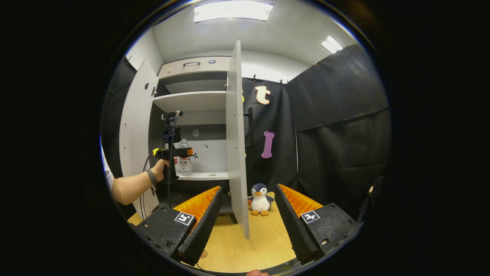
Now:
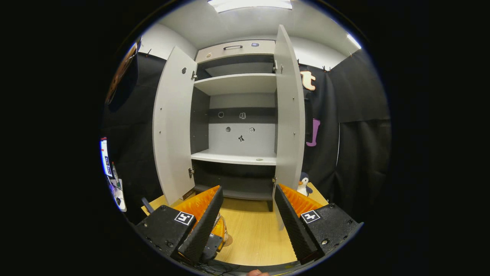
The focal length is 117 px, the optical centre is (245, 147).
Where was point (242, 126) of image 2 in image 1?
[195, 143]
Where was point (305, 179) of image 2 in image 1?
[263, 189]
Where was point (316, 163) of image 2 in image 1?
[275, 173]
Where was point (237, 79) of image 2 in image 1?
[191, 96]
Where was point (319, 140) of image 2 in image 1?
[275, 151]
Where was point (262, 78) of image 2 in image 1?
[214, 95]
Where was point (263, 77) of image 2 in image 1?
[215, 94]
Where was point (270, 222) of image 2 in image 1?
[237, 233]
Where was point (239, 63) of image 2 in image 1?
[196, 79]
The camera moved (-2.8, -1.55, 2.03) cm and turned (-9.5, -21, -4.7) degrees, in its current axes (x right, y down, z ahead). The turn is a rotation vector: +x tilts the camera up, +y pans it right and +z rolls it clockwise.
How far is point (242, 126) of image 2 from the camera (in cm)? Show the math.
Same point in image 1: (195, 143)
Lens distortion: small
With the camera's turn undone = (195, 143) rotated by (9.5, 21, 4.7) degrees = (241, 122)
Shift in y = 122 − 126 = -4 px, too small to triangulate
Estimated depth ≈ 84.0 cm
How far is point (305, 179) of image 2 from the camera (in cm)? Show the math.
Same point in image 1: (263, 189)
Lens distortion: too large to triangulate
Estimated depth ≈ 57.1 cm
